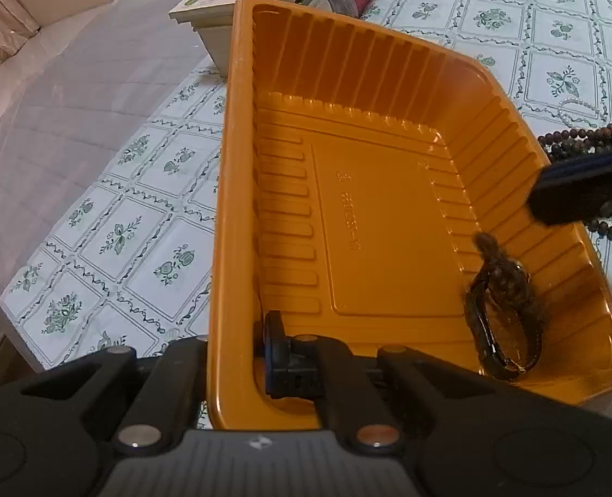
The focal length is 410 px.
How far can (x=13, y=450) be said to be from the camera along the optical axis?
0.152 ft

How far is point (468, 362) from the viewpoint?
199 millimetres

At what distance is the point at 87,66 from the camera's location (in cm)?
68.4

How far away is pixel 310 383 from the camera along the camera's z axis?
9.7 cm

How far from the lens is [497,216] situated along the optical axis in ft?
0.844

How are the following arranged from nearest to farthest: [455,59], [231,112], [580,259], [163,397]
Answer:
[163,397] → [231,112] → [580,259] → [455,59]

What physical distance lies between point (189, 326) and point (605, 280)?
0.920 feet

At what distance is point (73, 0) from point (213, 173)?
123.3 centimetres

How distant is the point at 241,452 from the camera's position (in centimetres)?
5.7

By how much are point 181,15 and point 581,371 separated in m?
0.491

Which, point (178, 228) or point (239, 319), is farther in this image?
point (178, 228)

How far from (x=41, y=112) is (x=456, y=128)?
752mm

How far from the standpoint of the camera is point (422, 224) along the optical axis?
25.2cm

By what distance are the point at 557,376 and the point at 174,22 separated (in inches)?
30.17

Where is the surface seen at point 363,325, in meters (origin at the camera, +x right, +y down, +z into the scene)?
(0.029, 0.039, 0.199)

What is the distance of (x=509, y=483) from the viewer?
0.049m

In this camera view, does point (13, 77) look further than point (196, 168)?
Yes

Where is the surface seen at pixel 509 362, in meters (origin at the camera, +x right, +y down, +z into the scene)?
(0.114, 0.064, 0.200)

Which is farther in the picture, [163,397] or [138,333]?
[138,333]

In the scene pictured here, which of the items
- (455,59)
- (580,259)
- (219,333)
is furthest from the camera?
(455,59)

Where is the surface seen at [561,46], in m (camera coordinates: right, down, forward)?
(0.280, -0.204, 0.330)

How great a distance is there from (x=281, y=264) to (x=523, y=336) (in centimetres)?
15.1

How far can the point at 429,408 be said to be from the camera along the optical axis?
0.070 metres
